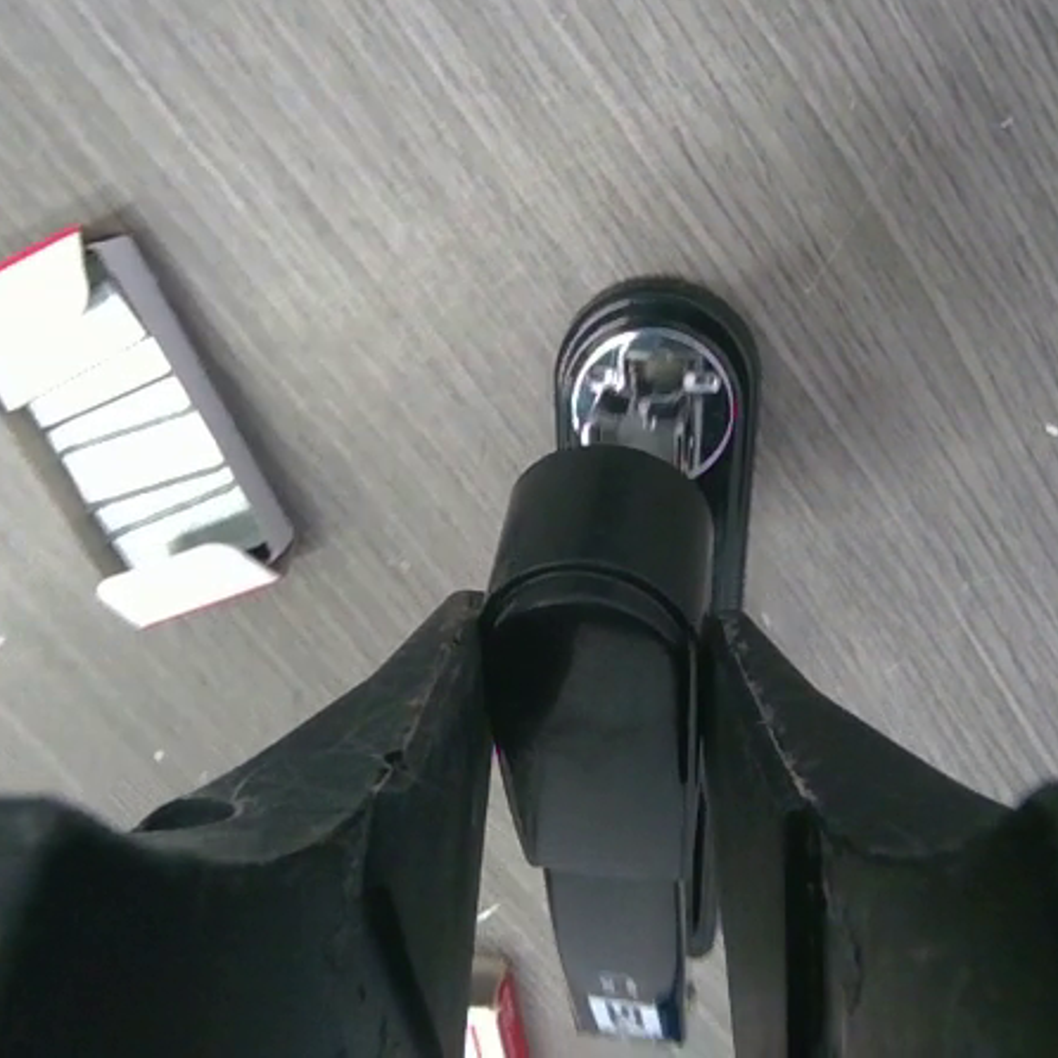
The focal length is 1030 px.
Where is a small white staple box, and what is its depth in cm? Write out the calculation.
Location: (65, 328)
Endpoints: (15, 258), (207, 604)
Size in pixels = sqrt((207 - 15)^2 + (604 - 258)^2) = 396 px
Real size ≈ 7.3 cm
Depth = focal length * real size / size in pixels = 1030 * 7.3 / 396 = 19.0 cm
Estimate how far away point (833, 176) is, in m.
0.171
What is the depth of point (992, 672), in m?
0.203
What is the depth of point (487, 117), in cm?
17.5
